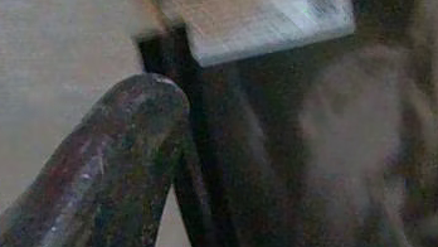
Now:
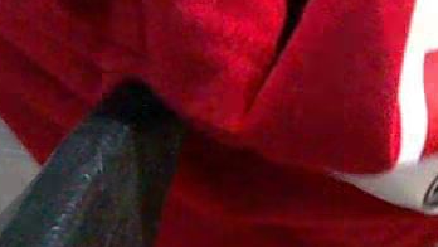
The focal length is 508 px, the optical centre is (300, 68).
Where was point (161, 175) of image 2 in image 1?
on the gripper
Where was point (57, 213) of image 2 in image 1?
on the gripper
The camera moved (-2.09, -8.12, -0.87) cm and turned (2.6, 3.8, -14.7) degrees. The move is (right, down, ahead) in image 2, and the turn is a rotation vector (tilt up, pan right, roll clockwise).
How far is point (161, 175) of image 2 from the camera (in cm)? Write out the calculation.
Match in image 1: it moves with the camera, so can't triangulate
Estimated depth ~ 8.1 cm
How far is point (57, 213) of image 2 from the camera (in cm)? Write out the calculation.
Match in image 1: it moves with the camera, so can't triangulate
Estimated depth ~ 5.9 cm
